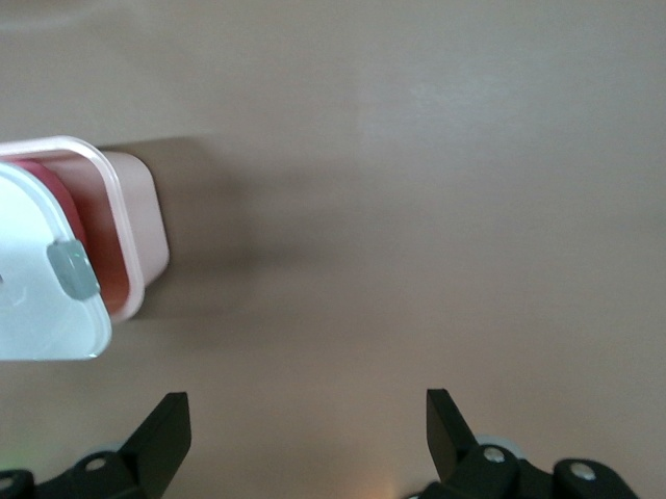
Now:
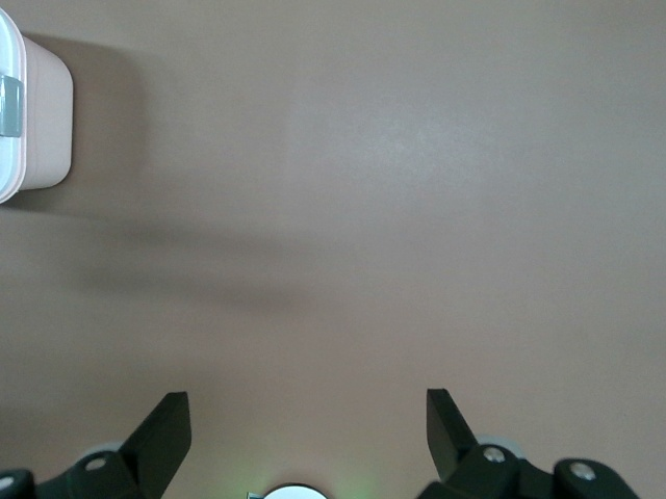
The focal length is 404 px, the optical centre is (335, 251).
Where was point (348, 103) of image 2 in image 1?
[418, 122]
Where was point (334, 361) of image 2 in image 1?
[444, 378]
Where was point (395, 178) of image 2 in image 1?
[481, 189]
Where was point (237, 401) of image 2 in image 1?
[355, 427]
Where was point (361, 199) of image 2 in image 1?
[448, 217]
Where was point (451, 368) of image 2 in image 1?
[566, 368]
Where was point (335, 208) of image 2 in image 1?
[422, 232]
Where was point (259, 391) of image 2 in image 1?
[374, 415]
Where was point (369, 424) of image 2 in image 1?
[488, 431]
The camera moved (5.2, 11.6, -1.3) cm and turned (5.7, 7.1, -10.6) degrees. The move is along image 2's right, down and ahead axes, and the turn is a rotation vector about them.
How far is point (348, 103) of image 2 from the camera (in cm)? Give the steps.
Same point in image 1: (418, 122)
Lens distortion: small
Corrected for the turn = (418, 122) rotated by (-5.7, -7.1, 10.6) degrees = (383, 179)
Disparity in y = 179 - 103 = 76 px
Pixels from centre = 179 - 251 = -72 px
Depth = (focal length × move down - pixels from centre × move ahead) / disparity = (404 × 11.6 - (-72) × (-1.3)) / 76 = (4686.4 - 93.6) / 76 = 4592.8 / 76 = 60.4 cm
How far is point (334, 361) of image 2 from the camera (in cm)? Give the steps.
Same point in image 1: (444, 378)
Lens distortion: small
Corrected for the turn = (444, 378) rotated by (-5.7, -7.1, 10.6) degrees = (366, 434)
Disparity in y = 434 - 361 = 73 px
Pixels from centre = 434 - 251 = 183 px
Depth = (focal length × move down - pixels from centre × move ahead) / disparity = (404 × 11.6 - 183 × (-1.3)) / 73 = (4686.4 - (-237.9)) / 73 = 4924.3 / 73 = 67.5 cm
